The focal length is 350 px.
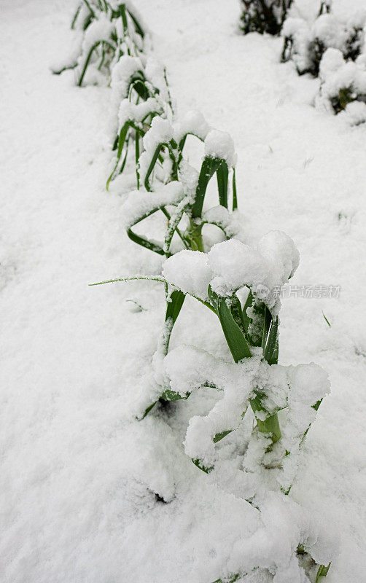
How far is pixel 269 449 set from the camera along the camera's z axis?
81 cm

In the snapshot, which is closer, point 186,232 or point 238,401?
point 238,401

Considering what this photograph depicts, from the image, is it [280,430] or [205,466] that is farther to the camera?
[280,430]

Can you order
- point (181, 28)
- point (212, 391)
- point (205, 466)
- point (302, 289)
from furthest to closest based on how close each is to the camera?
point (181, 28) > point (302, 289) > point (212, 391) > point (205, 466)

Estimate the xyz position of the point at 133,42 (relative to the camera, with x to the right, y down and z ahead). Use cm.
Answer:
(-32, -158, 221)

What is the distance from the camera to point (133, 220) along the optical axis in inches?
42.5

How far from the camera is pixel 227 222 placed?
3.79 ft

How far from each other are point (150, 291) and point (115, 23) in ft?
6.42

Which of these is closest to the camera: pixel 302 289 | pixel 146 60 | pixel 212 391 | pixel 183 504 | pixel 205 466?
pixel 205 466

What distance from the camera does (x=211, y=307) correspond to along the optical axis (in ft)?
2.35

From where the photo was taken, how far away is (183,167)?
1.15 metres

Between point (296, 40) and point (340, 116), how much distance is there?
0.73 m

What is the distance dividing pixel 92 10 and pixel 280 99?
177cm

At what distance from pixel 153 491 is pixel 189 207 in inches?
32.0

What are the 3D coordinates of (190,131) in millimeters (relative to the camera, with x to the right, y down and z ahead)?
(26, -547, 1188)

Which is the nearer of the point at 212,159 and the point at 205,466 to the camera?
the point at 205,466

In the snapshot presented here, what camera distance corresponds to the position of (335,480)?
808mm

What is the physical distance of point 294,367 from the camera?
2.32 feet

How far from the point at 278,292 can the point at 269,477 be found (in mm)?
460

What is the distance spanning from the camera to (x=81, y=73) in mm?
2396

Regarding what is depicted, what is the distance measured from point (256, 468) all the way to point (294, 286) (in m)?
0.60

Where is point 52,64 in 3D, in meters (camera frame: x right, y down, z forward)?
(-1.00, -1.73, 2.65)

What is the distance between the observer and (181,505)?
2.64 ft
